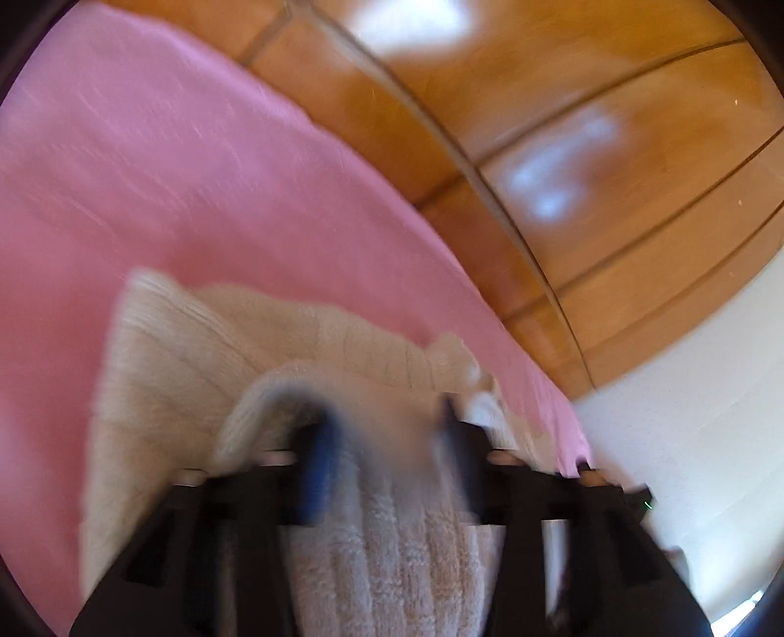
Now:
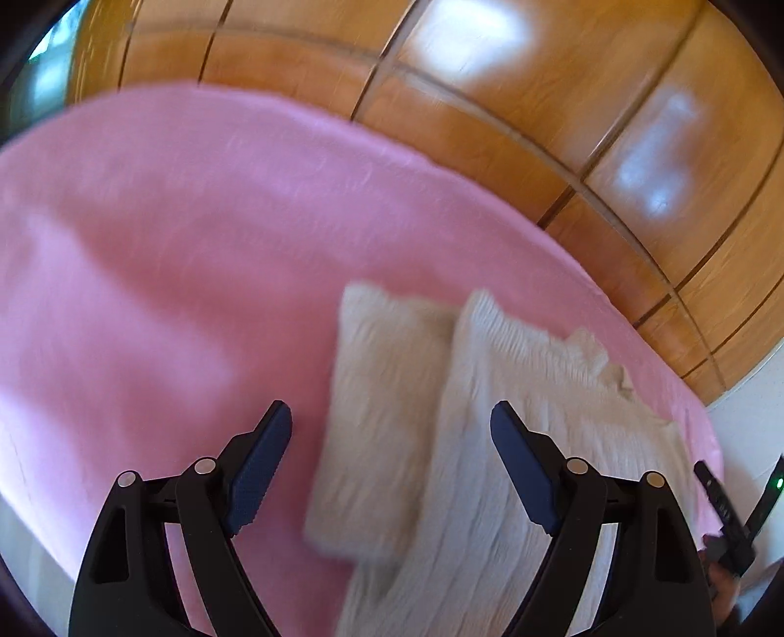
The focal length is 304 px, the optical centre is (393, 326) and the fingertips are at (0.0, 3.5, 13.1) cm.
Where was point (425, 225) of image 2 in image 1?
[273, 189]
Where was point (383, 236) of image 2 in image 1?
[215, 197]
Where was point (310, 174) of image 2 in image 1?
[155, 112]
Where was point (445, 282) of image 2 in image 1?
[281, 263]
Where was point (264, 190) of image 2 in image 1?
[92, 127]
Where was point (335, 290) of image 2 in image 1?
[126, 269]
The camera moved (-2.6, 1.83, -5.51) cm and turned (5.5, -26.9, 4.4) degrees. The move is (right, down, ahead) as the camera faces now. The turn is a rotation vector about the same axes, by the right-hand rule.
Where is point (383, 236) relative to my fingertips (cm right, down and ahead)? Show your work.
Match in image 1: (215, 197)
Lens distortion: too large to triangulate
Depth ≈ 25.6 cm
Right of the camera ≈ -0.9 cm
Down from the camera ≈ -7.8 cm
From the fingertips = (right, down, depth) - fingertips = (-0.9, -7.8, 25.6) - (0.0, 3.5, 13.1) = (-0.9, -11.3, 12.5) cm
Is that point where the fingertips would close? no
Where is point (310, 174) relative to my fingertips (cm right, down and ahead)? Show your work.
Match in image 1: (155, 112)
Lens distortion: too large to triangulate
Depth ≈ 27.1 cm
Right of the camera ≈ -8.4 cm
Down from the camera ≈ -15.3 cm
From the fingertips = (right, down, depth) - fingertips = (-8.4, -15.3, 27.1) - (0.0, 3.5, 13.1) = (-8.4, -18.8, 14.0) cm
Is that point where the fingertips would close? no
